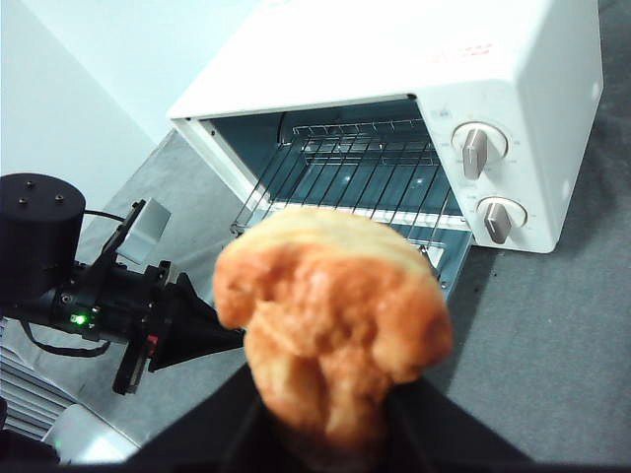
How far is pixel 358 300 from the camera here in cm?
8.0

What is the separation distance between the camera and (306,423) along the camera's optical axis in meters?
0.080

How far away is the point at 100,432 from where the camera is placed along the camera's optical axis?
1.677ft

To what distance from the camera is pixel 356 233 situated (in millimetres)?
95

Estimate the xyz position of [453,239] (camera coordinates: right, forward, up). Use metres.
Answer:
(0.118, 0.406, -0.004)

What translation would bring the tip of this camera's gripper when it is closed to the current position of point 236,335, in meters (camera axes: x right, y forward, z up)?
(-0.079, 0.276, -0.061)

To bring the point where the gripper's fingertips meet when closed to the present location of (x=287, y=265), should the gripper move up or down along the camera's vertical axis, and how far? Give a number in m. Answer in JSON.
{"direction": "up", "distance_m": 0.024}

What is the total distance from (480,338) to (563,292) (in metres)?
0.077

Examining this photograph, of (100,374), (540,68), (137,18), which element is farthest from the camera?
(137,18)

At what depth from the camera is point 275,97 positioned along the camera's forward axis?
14.69 inches

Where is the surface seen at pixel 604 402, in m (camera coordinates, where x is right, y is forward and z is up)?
(0.195, 0.309, -0.116)

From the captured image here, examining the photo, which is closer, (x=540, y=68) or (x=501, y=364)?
(x=540, y=68)

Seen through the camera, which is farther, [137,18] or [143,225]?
[137,18]

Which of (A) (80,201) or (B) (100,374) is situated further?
(B) (100,374)

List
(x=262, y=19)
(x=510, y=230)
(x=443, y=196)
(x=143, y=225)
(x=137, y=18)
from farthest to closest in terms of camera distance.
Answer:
(x=137, y=18)
(x=262, y=19)
(x=443, y=196)
(x=143, y=225)
(x=510, y=230)

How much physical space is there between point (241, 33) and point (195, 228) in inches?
11.82

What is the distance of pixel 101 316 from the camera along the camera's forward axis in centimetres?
34.5

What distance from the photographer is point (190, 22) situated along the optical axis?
101.0cm

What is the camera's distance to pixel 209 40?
1035 mm

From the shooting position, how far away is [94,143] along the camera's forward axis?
138.2cm

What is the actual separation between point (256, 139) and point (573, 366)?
1.319 ft

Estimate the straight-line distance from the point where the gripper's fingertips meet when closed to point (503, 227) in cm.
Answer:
26.3

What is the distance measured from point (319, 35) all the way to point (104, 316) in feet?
0.995

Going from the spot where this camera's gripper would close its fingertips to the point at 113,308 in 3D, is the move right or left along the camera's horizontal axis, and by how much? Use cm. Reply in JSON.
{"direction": "left", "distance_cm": 16.4}

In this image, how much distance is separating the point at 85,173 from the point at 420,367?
150.6 centimetres

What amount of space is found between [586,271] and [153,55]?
1146 mm

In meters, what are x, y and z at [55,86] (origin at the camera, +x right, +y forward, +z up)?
(-0.766, 1.277, 0.427)
